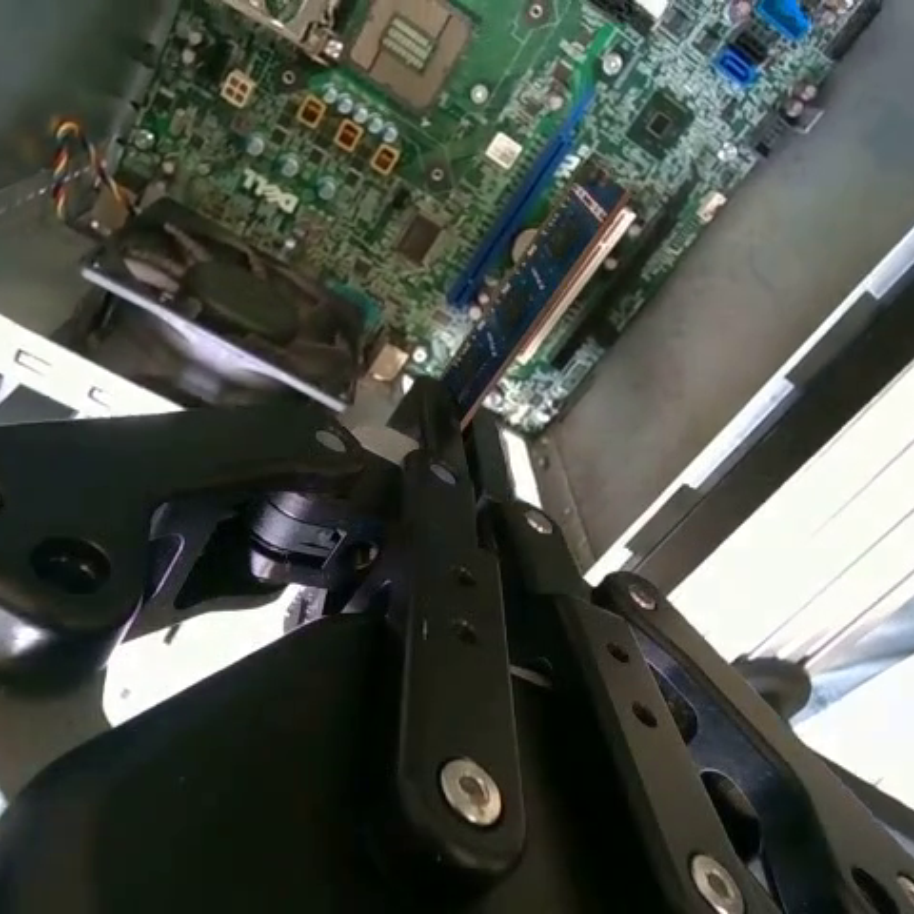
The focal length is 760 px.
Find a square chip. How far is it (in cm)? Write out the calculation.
Pixel: (663, 122)
Opposite edges: (642, 112), (679, 138)
Size in pixels = sqrt((679 - 642)**2 + (138 - 112)**2) = 45 px
Physical size ~ 2.1 cm
Distance = focal length * physical size / size in pixels = 760 * 2.1 / 45 = 35.5 cm
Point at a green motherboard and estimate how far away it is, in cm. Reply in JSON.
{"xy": [379, 153], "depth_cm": 32.7}
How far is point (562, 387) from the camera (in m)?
0.394
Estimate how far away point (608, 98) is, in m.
0.322
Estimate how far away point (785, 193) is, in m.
0.310
